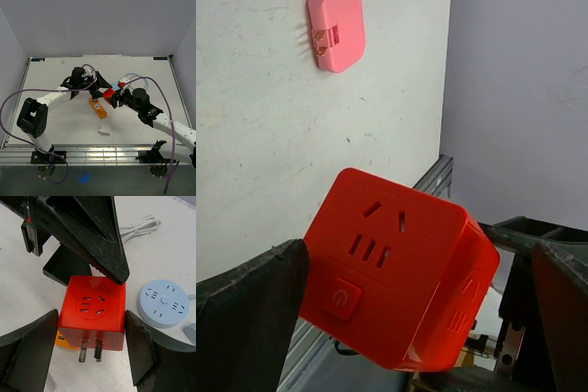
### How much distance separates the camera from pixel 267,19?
29.6 cm

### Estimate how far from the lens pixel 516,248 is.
17.8 cm

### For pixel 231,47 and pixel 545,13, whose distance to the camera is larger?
pixel 545,13

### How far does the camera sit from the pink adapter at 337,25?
33.9 cm

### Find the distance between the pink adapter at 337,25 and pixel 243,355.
29.3 cm

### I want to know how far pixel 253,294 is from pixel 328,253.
4.3 cm

